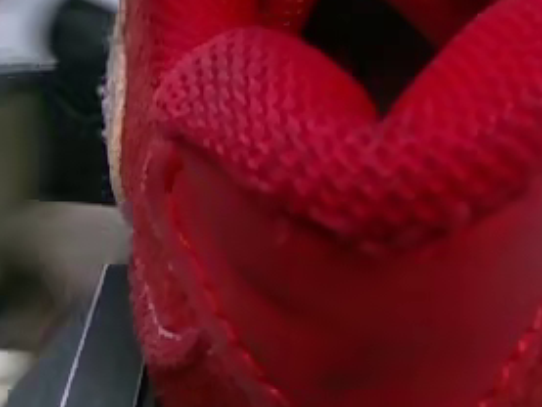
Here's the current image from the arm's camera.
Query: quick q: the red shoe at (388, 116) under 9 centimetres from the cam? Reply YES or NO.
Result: YES
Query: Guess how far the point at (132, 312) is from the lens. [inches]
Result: Depth: 2.9 inches.
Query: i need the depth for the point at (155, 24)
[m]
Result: Looks like 0.065 metres.
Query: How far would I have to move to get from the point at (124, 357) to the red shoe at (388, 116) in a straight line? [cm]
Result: Looks like 3.3 centimetres.
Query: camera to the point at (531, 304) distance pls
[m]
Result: Roughly 0.057 metres.
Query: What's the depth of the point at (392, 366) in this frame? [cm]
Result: About 5.5 centimetres.
